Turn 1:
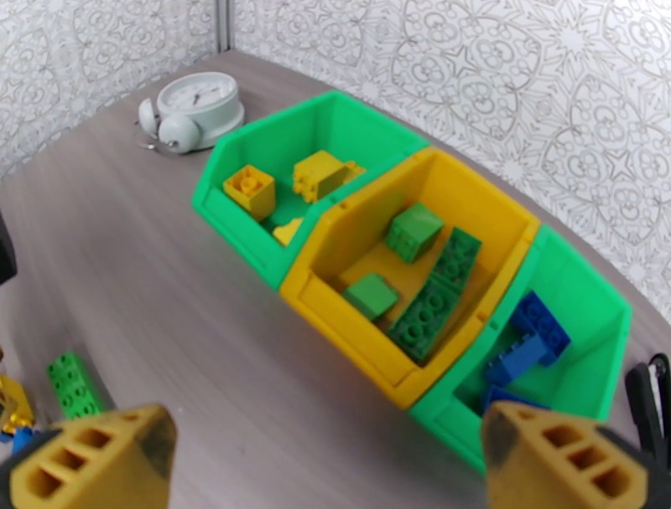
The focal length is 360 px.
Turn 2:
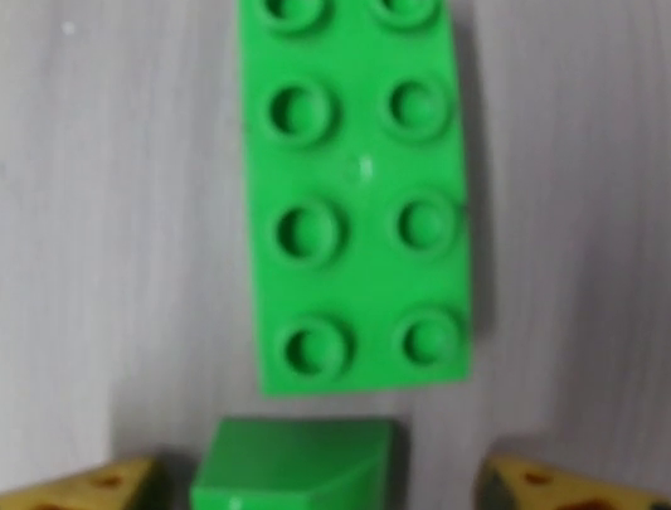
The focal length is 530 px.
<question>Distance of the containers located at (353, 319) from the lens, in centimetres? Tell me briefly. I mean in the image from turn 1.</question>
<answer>22.3 centimeters, roughly.</answer>
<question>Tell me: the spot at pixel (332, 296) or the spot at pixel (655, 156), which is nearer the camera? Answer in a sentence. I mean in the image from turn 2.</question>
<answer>It's the spot at pixel (332, 296).</answer>
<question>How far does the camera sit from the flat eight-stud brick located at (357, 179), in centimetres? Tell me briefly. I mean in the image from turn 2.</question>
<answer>Looks like 7.1 centimeters.</answer>
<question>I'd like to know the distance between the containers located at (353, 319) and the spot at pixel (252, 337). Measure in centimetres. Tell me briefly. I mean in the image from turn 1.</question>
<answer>8.4 centimeters or so.</answer>
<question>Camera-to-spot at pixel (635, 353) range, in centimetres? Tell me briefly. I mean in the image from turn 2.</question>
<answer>9.8 centimeters or so.</answer>
